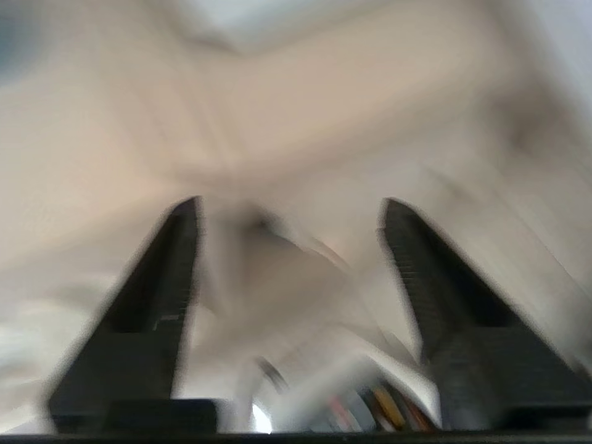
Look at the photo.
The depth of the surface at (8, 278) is 297 mm.
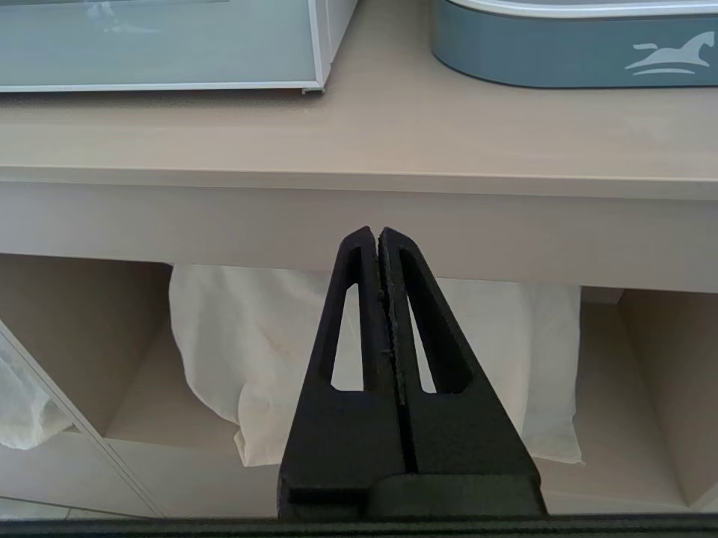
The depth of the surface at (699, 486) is 610 mm.
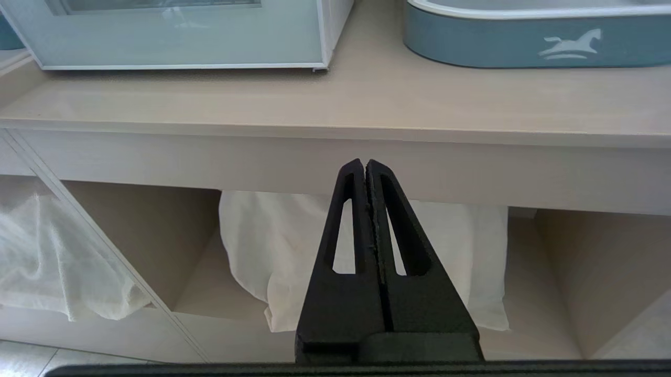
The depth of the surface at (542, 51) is 354 mm.
